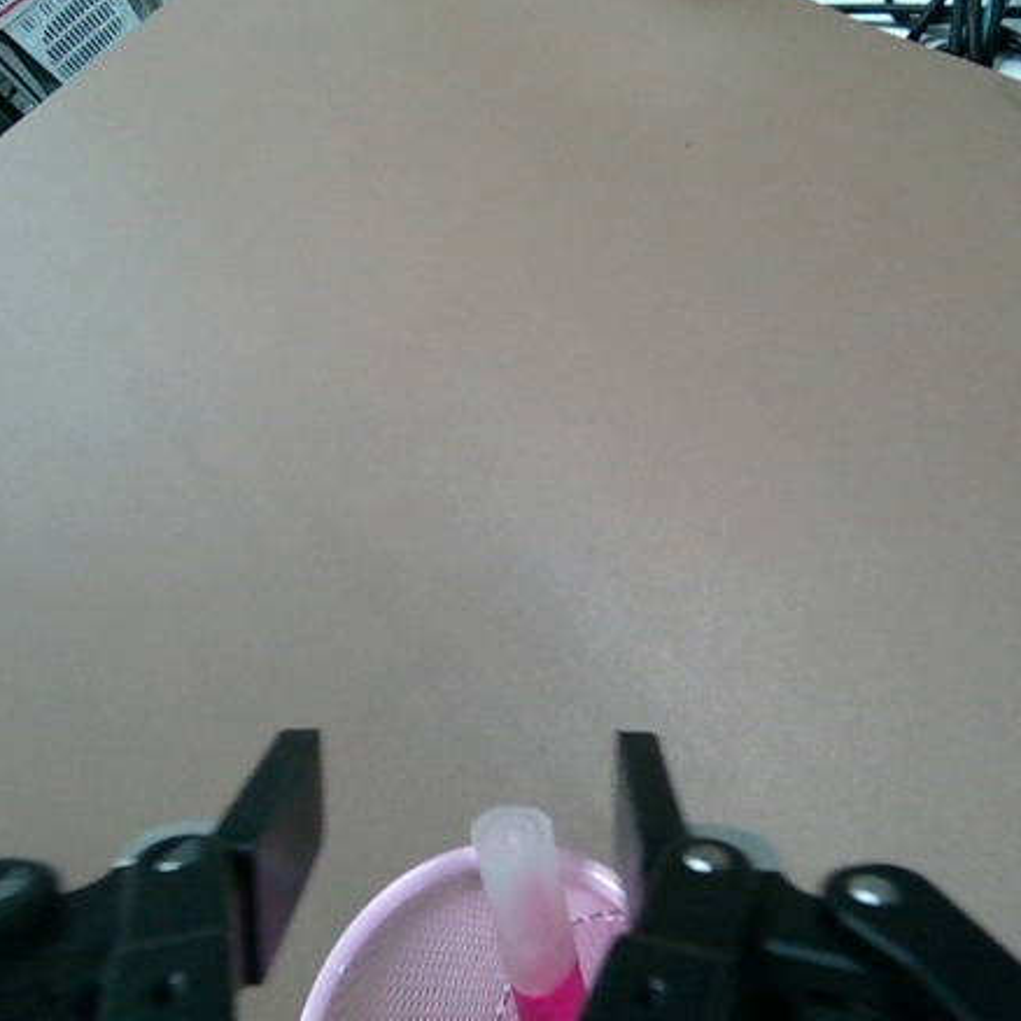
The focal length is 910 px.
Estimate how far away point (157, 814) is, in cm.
32.8
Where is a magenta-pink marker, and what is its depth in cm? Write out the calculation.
Location: (509, 835)
Opposite edges: (496, 922), (564, 907)
Size in the image = √((564 − 496)² + (922 − 907)²) = 70 px
Physical size ≈ 1.3 cm
Distance = focal length × physical size ÷ size in the image = 910 × 1.3 ÷ 70 = 16.9 cm
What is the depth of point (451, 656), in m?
0.316
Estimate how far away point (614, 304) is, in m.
0.365
